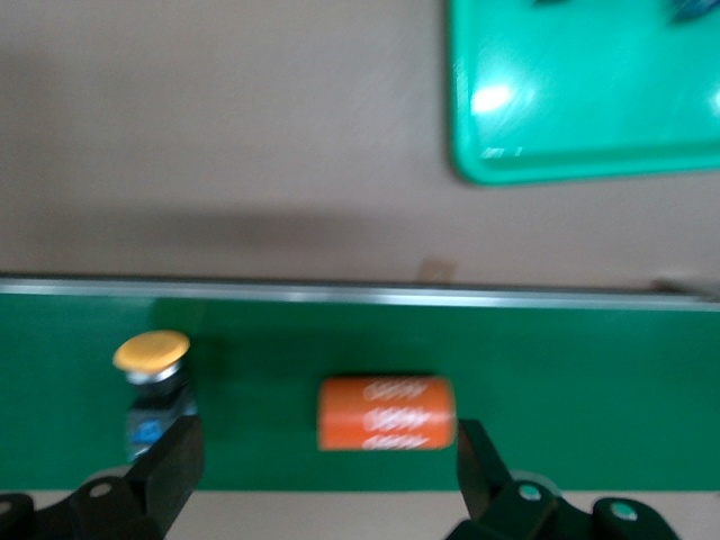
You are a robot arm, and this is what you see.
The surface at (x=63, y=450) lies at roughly 29.8 cm from the camera.
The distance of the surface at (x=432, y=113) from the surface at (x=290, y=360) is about 20.4 cm.
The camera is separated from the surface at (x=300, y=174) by 32.9 cm.
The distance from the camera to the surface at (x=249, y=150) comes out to 32.3 cm.
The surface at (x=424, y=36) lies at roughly 30.6 cm from the camera.
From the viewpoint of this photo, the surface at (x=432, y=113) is 32.0 cm away.
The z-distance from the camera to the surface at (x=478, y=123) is 32.3 cm.
